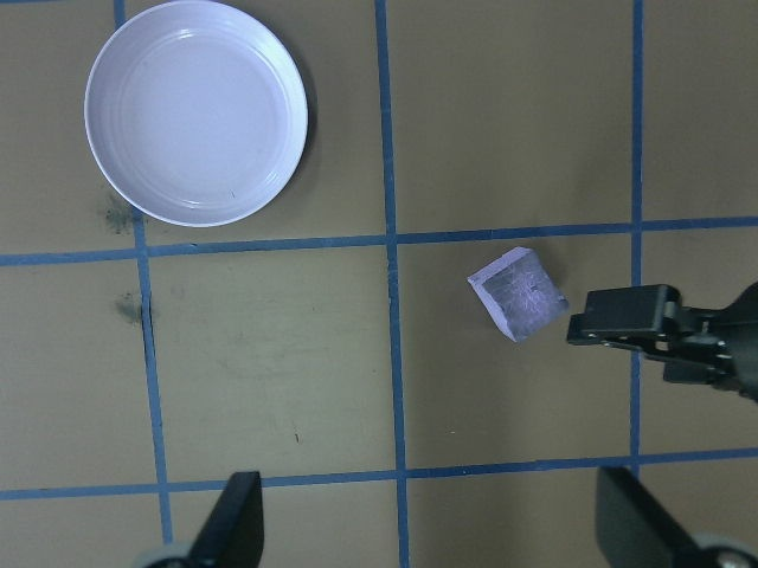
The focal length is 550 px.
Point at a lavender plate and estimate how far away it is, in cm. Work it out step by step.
Location: (196, 113)
Edges: (84, 113), (307, 113)
Span in the image = 307 - 84 = 223 px
Real span ≈ 19.8 cm
Distance from the camera = focal length · real span / span in the image = 550 · 19.8 / 223 = 48.8 cm
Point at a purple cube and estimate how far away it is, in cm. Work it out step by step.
Location: (519, 294)
Edges: (489, 313), (548, 275)
Span in the image = √((548 - 489)² + (313 - 275)²) = 70 px
Real span ≈ 6.5 cm
Distance from the camera = focal length · real span / span in the image = 550 · 6.5 / 70 = 51.1 cm
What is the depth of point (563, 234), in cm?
53.4
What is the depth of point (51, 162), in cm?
51.3
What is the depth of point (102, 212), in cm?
51.9
